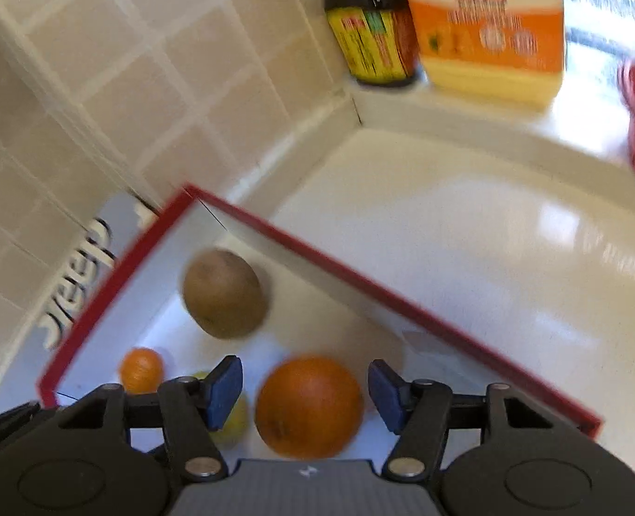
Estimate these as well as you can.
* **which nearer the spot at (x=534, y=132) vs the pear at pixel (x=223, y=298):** the pear at pixel (x=223, y=298)
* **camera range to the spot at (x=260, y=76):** 289 millimetres
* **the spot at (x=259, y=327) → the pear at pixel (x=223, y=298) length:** 54 millimetres
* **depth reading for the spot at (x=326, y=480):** 51 millimetres
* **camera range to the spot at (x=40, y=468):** 40 millimetres
